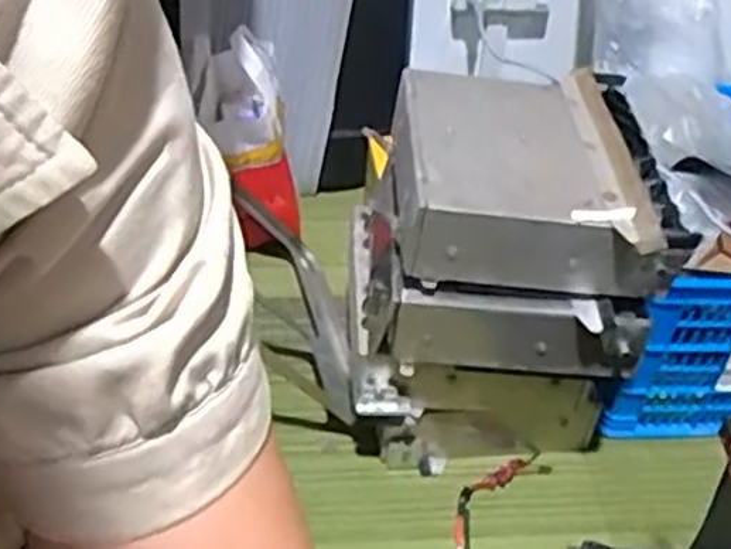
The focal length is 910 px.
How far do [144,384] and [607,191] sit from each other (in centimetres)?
75.2

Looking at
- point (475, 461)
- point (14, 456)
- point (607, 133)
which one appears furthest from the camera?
point (475, 461)

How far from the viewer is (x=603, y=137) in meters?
0.97

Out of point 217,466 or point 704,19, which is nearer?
point 217,466

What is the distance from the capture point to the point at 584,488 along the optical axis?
44.10 inches

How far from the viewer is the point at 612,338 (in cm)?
91.0

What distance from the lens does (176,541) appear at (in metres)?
0.23

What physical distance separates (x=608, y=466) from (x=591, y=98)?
457 mm

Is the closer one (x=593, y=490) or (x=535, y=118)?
(x=535, y=118)

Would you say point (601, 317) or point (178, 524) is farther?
point (601, 317)

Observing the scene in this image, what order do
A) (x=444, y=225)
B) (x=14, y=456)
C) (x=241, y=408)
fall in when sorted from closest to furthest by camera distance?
(x=14, y=456) → (x=241, y=408) → (x=444, y=225)

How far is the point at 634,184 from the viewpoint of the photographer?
912 millimetres

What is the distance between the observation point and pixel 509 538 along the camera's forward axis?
1050mm

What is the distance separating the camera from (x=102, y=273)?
0.684ft

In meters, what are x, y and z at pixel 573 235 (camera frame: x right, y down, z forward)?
(0.197, -0.037, 0.866)

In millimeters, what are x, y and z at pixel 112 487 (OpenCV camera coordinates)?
(-63, 53, 225)

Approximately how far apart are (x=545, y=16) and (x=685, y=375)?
2.571 feet

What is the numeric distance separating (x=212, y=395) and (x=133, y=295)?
3.4 centimetres

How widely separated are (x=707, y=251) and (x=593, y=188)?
316mm

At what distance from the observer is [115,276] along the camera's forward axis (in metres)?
0.21

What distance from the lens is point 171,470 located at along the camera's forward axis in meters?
0.23

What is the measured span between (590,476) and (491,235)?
42.5 centimetres

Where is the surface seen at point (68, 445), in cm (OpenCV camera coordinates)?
(-7.1, 4.1, 21.7)
